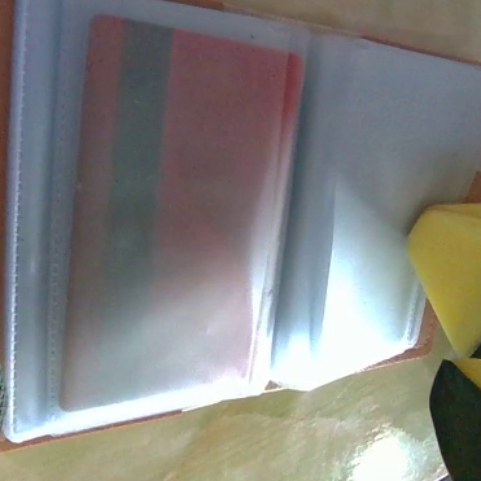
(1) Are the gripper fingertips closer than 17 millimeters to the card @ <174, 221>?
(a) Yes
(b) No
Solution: (b)
